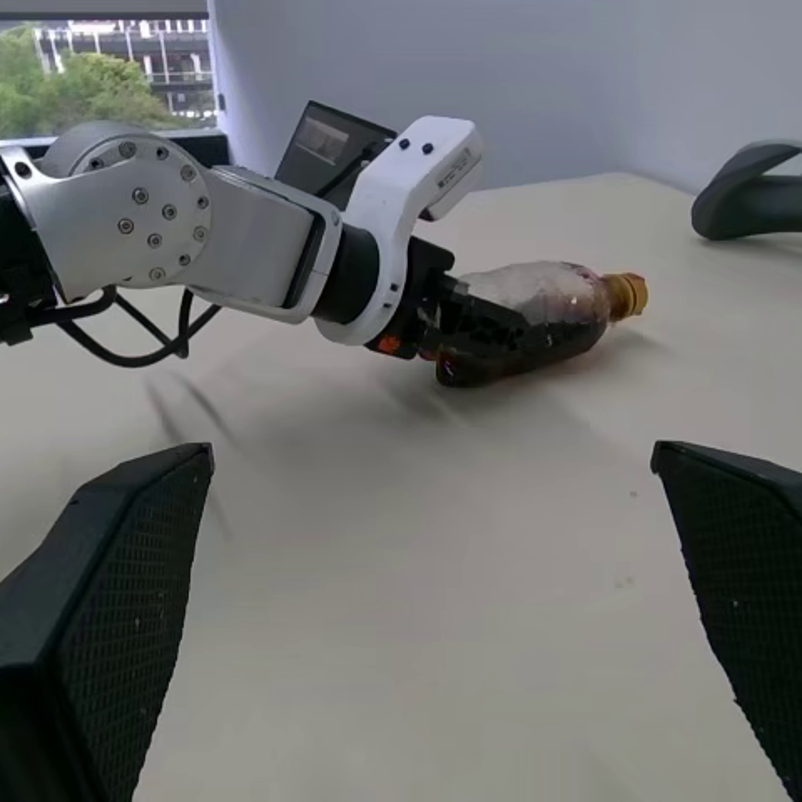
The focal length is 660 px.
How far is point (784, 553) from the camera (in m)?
0.073
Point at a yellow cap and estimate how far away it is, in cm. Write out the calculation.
Position in the image: (627, 288)
Edges: (623, 274), (632, 315)
Apparent span = sqrt((632 - 623)^2 + (315 - 274)^2) = 42 px
Real span: about 2.6 cm
Depth = focal length * real span / apparent span = 660 * 2.6 / 42 = 40.9 cm
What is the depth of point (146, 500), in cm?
7.7
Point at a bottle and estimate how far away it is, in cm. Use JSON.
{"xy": [560, 296], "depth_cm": 37.6}
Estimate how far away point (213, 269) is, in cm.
26.6
